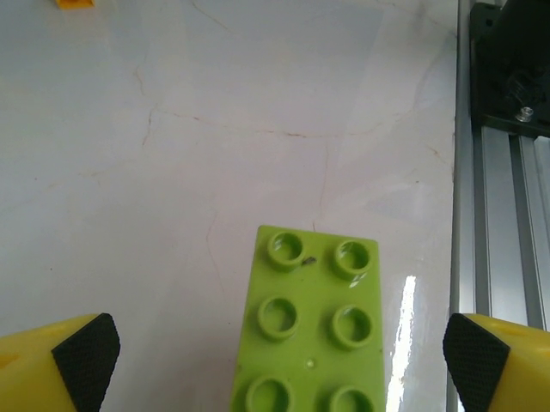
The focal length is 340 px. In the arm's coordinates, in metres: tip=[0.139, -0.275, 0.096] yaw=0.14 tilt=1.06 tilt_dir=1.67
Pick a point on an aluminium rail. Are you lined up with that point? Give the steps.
Aluminium rail: pixel (498, 215)
Going straight down, the gripper lands at: (281, 331)
Offset right in the image ≈ 0.157 m
Offset up in the image ≈ 0.101 m
Image right, in the arm's axes = (cos(yaw), sin(yaw)) = (cos(0.14), sin(0.14)) = (0.990, 0.140)
Image up, in the arm's axes = (-sin(yaw), cos(yaw)) = (-0.140, 0.990)
Move = offset right × image right + offset up × image up = 0.157 × (0.990, 0.140) + 0.101 × (-0.140, 0.990) = (0.141, 0.122) m
Target = tip + move = (0.139, -0.275) + (0.141, 0.122) = (0.280, -0.153) m
Length of the move = √(0.141² + 0.122²) = 0.186 m
Lined up (within 0.02 m)? 0.186 ≥ 0.02, so no
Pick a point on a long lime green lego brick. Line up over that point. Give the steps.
Long lime green lego brick: pixel (311, 330)
Going straight down, the gripper lands at: (281, 331)
Offset right in the image ≈ 0.005 m
Offset up in the image ≈ -0.005 m
Image right, in the arm's axes = (cos(yaw), sin(yaw)) = (cos(0.14), sin(0.14)) = (0.990, 0.140)
Image up, in the arm's axes = (-sin(yaw), cos(yaw)) = (-0.140, 0.990)
Move = offset right × image right + offset up × image up = 0.005 × (0.990, 0.140) + (-0.005) × (-0.140, 0.990) = (0.006, -0.004) m
Target = tip + move = (0.139, -0.275) + (0.006, -0.004) = (0.145, -0.279) m
Length of the move = √(0.006² + (-0.004)²) = 0.007 m
Already lined up (within 0.02 m)? 0.007 < 0.02, so yes
